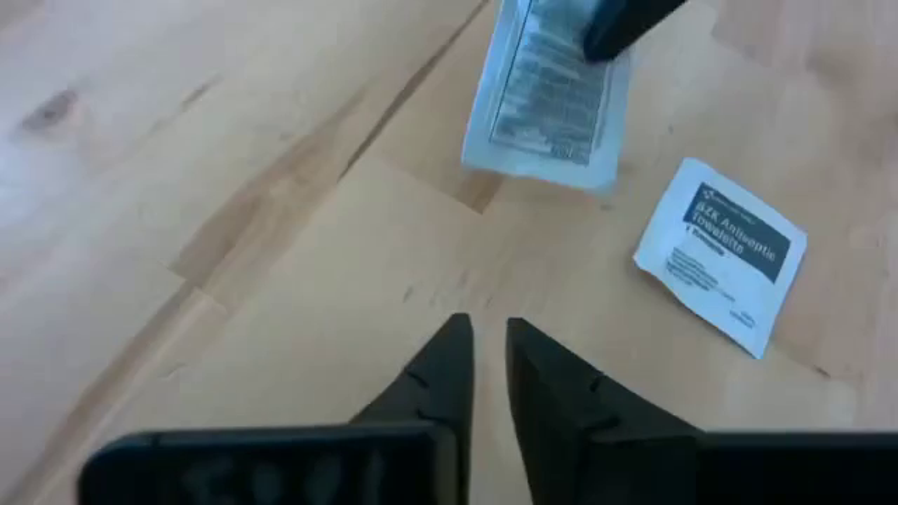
The lateral offset of the white square packet at (x=721, y=247) from the gripper fingertips is 0.081 m right.
In the gripper's frame, the white square packet at (x=721, y=247)'s up/down displacement from the approach line is 0.006 m up.
By my estimate, the white square packet at (x=721, y=247) is 0.153 m from the camera.
